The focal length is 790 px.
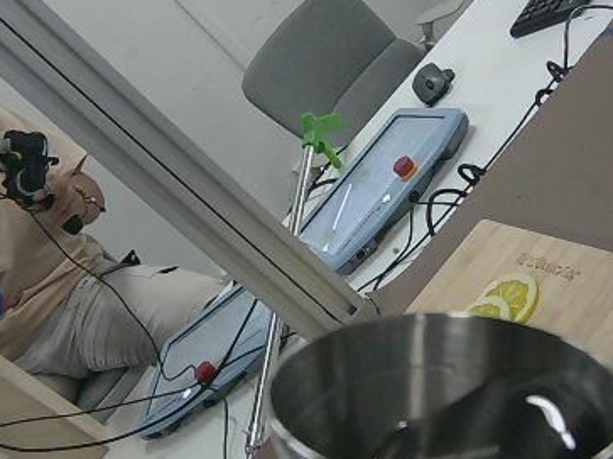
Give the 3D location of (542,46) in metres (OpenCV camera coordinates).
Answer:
(0.349, -0.271, 1.132)

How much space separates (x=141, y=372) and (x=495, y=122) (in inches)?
36.33

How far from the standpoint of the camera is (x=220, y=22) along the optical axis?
2611 millimetres

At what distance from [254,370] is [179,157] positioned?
0.504 meters

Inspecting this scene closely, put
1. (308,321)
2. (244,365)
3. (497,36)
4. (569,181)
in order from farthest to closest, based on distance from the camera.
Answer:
(497,36)
(244,365)
(308,321)
(569,181)

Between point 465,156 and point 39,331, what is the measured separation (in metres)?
1.011

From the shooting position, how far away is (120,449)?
1260 millimetres

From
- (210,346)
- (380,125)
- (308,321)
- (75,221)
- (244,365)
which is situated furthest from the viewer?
(75,221)

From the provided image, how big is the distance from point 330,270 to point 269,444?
0.164 m

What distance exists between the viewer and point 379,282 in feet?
3.241

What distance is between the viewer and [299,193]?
4.070 feet

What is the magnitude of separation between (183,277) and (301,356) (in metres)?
1.259

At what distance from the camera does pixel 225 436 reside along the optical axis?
99.9cm

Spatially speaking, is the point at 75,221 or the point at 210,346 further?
the point at 75,221

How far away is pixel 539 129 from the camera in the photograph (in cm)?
74.0

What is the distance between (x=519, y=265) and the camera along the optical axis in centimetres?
58.5

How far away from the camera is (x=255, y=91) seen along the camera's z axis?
2.037 metres

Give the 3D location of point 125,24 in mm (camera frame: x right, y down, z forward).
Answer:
(-566, -646, 2511)

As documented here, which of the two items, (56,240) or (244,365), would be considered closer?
(244,365)

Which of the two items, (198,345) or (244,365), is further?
(198,345)

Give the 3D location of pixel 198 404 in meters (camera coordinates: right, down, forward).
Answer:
(-0.147, 0.240, 1.098)

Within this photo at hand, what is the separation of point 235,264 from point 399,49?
1620mm

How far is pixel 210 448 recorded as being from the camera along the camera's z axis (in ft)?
3.400
